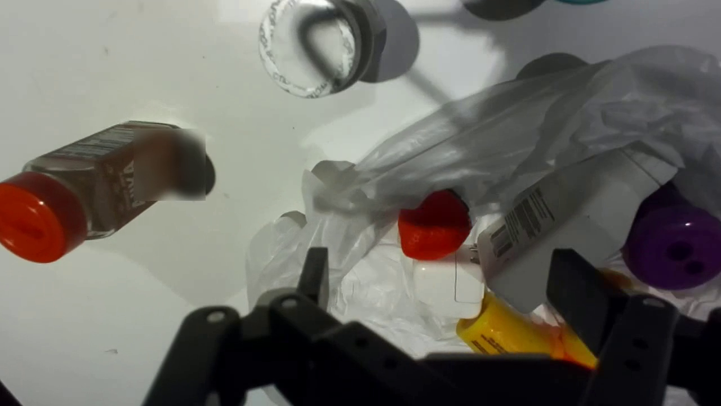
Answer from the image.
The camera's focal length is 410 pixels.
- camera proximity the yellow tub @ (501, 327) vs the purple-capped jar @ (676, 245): the purple-capped jar
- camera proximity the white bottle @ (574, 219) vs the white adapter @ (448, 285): the white bottle
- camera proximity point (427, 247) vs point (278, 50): point (278, 50)
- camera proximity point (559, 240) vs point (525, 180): point (559, 240)
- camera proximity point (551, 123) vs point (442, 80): point (551, 123)
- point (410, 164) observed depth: 0.221 m
